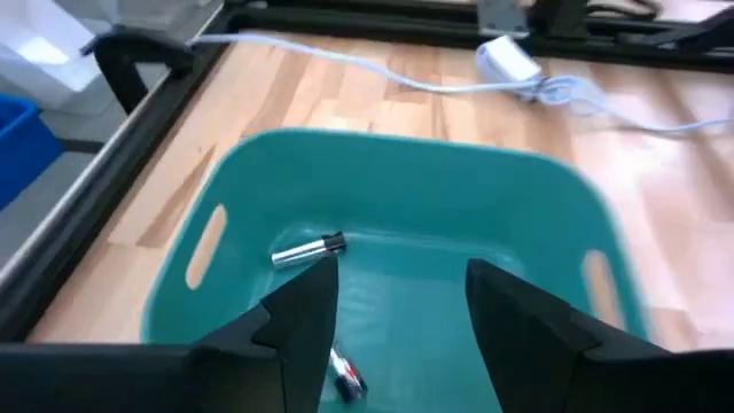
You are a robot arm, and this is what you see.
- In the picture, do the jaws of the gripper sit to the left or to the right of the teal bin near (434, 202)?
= left
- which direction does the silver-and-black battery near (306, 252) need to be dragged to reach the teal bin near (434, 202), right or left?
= right
